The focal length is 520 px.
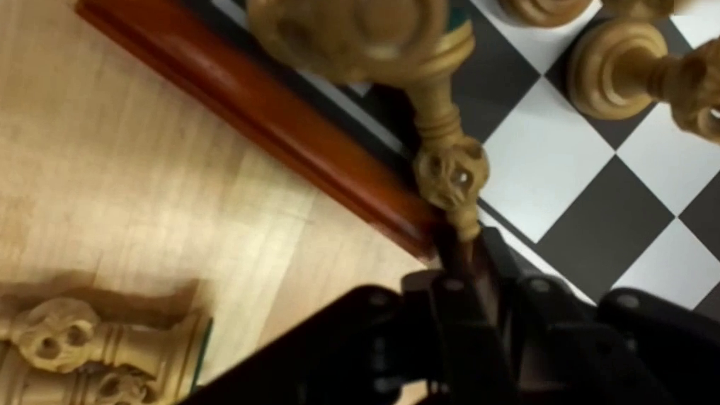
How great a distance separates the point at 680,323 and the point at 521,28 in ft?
0.293

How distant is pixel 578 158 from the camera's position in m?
0.169

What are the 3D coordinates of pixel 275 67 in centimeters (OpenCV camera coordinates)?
(-2.3, -3.7, 14.1)

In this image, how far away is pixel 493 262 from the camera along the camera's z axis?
0.466 ft

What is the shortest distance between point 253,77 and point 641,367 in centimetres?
11.3

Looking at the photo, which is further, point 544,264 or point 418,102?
point 544,264

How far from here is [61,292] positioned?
17.0 cm

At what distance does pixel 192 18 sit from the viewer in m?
0.135

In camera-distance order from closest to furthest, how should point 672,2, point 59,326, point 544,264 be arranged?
point 672,2
point 59,326
point 544,264

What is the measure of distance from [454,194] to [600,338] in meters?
0.055

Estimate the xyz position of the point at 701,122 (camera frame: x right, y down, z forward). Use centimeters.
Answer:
(7.8, -1.8, 11.6)

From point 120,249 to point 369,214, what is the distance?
0.081 metres

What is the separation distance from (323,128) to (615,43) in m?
0.087

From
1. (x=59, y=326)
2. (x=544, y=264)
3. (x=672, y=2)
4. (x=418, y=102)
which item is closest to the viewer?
(x=672, y=2)

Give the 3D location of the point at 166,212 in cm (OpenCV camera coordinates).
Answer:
(-6.2, 0.3, 16.8)

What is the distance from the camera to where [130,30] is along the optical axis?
0.444ft

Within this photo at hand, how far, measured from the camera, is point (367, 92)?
147mm

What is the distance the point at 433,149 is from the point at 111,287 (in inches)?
4.53

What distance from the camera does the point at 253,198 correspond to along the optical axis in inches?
6.76

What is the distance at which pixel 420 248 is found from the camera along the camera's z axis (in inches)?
6.85

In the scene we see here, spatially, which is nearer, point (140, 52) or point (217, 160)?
point (140, 52)

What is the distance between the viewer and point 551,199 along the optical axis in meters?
0.172

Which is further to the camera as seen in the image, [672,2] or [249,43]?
[249,43]
